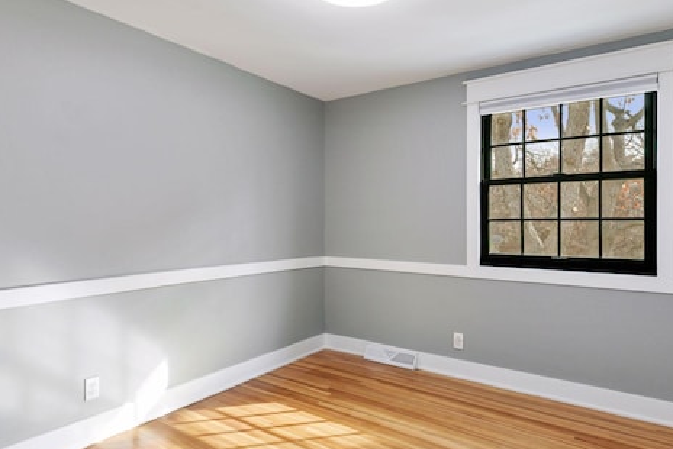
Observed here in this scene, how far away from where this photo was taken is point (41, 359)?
2190mm

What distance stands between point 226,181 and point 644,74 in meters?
2.92

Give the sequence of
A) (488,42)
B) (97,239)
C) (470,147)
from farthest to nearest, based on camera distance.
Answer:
(470,147) > (488,42) > (97,239)

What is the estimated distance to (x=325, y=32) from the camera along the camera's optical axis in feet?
9.14

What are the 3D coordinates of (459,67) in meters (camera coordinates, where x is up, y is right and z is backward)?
(1.23, 0.95, -3.43)

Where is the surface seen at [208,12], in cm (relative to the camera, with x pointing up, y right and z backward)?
(123, -75, -249)

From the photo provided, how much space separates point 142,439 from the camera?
2468 mm

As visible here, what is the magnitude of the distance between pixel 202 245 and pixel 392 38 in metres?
1.96

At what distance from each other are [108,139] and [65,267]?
787 mm

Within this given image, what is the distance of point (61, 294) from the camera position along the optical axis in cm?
228

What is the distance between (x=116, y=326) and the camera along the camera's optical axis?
100 inches

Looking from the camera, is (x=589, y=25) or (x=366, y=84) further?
(x=366, y=84)

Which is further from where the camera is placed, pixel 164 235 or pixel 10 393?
pixel 164 235

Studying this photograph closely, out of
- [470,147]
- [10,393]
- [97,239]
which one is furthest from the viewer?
[470,147]

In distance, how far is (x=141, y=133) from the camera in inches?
106

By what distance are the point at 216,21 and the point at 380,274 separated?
8.14 feet

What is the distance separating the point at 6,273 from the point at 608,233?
369cm

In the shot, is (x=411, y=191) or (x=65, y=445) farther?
(x=411, y=191)

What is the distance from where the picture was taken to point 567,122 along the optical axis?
322cm

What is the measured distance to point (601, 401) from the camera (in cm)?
296

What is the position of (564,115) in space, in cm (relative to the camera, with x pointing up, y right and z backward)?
(80, 167, -322)

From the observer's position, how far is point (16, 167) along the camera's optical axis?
83.4 inches

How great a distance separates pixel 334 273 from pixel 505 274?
1.63 metres
